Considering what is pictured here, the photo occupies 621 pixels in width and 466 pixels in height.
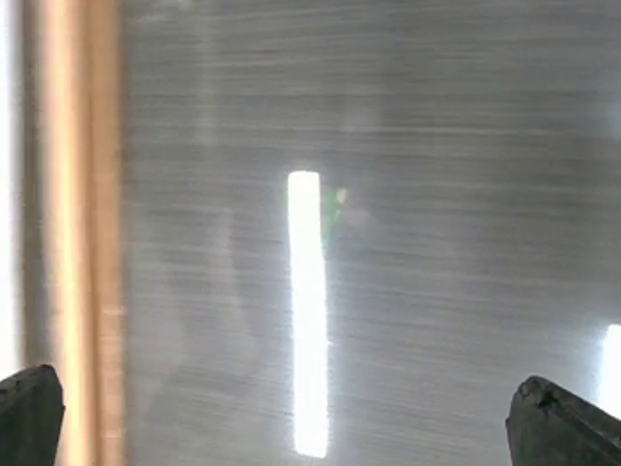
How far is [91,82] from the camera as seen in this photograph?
0.298m

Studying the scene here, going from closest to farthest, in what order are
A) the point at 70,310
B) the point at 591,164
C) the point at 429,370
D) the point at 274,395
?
the point at 591,164, the point at 429,370, the point at 274,395, the point at 70,310

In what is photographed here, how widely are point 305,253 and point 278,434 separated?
0.073m

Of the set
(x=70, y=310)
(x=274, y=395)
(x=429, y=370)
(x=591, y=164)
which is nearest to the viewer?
(x=591, y=164)

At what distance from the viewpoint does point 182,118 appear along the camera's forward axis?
28.4 cm

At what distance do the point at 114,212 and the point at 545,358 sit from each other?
0.171 metres

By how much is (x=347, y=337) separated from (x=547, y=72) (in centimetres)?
10.8

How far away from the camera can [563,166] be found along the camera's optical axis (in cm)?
23.2

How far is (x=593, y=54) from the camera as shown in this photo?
0.224m

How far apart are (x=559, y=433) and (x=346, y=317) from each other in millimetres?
152

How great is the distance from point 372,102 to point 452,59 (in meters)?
0.029

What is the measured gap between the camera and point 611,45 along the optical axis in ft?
0.727

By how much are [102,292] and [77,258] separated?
1.7cm

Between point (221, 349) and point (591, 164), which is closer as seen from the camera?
point (591, 164)

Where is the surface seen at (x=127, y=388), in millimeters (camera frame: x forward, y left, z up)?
(317, 77, -65)

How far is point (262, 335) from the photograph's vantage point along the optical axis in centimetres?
28.5

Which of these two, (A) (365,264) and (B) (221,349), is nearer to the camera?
(A) (365,264)

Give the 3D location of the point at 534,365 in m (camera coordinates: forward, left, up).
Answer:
(0.245, -0.072, -0.043)

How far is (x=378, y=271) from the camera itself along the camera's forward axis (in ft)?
0.860

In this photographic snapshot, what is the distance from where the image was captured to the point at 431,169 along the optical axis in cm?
24.9

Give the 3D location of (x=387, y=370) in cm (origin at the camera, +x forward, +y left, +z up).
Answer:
(26.7, -2.7, -4.8)

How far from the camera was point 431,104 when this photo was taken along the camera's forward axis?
24.5 cm
